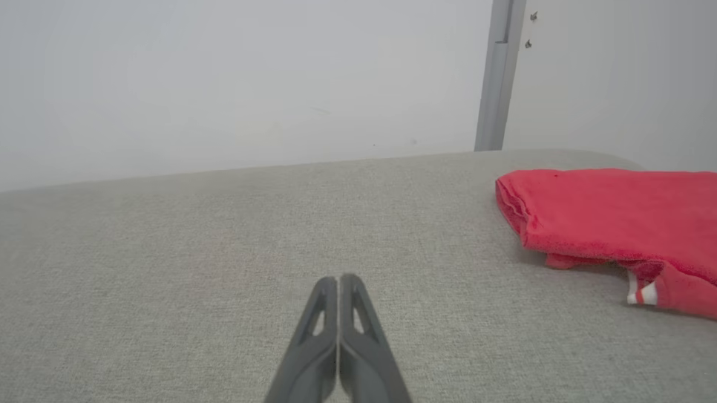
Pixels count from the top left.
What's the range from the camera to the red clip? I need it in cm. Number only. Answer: not in frame
How far from the camera would you say the grey metal post is? I need it in cm. Number only. Answer: 59.8
From the camera's viewpoint, is point (692, 310) closer in than point (1, 118)? Answer yes or no. Answer: yes
camera to point (649, 305) distance pls
I need it in cm. Number only. Answer: 22.9
